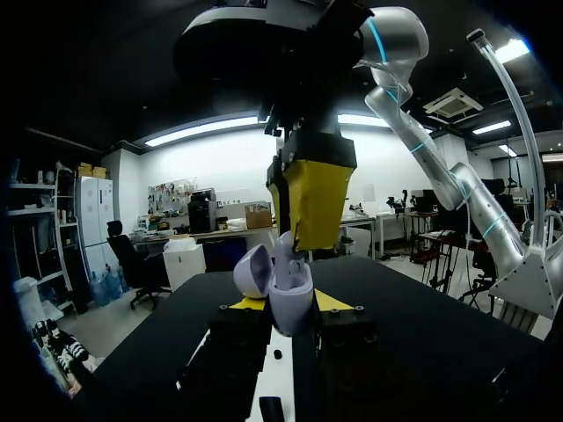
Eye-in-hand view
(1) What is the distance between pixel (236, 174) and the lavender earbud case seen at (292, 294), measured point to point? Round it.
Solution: 3.2m
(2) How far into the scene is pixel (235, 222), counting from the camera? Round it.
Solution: 2.5m
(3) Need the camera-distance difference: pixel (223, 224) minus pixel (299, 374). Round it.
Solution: 2.5m
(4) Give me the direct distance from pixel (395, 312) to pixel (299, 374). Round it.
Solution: 0.2m
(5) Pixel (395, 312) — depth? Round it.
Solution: 0.3m
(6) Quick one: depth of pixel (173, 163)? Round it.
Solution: 2.9m
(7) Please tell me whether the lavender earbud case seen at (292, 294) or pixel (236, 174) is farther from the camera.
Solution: pixel (236, 174)
